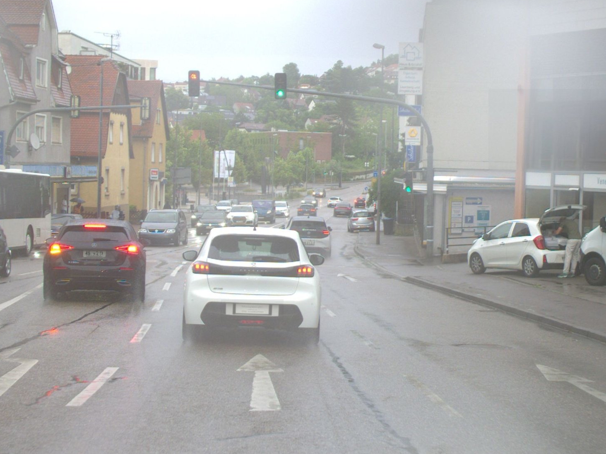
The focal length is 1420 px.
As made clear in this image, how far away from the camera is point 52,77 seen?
72950mm

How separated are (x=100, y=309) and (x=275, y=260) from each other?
656cm

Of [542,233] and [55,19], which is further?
[55,19]

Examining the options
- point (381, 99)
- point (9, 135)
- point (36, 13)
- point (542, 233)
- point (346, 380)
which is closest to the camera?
point (346, 380)

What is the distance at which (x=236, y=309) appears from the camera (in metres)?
16.4

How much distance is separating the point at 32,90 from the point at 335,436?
59.4m

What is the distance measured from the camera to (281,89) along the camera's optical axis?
5361 cm

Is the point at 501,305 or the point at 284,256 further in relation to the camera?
the point at 501,305

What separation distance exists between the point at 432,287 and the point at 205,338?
56.5 feet

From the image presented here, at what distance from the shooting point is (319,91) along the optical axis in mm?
53511

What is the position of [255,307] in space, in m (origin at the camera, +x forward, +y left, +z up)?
(16.34, 0.55, -0.92)

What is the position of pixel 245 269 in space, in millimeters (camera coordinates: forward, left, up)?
(16417, 660, -491)

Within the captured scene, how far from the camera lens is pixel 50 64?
71.6 meters

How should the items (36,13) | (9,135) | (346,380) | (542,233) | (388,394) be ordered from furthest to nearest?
(36,13) > (9,135) > (542,233) > (346,380) > (388,394)

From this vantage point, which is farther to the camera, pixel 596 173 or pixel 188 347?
pixel 596 173

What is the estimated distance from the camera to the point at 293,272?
16.5 meters

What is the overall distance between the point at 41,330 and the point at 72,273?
18.6ft

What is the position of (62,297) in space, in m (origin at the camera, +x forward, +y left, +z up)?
(24.36, 4.11, -1.21)

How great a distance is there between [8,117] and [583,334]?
4971 centimetres

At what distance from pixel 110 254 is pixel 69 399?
1267cm

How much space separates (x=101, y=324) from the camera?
64.8 feet

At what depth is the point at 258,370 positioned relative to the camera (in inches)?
564

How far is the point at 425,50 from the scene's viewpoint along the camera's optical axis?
2388 inches
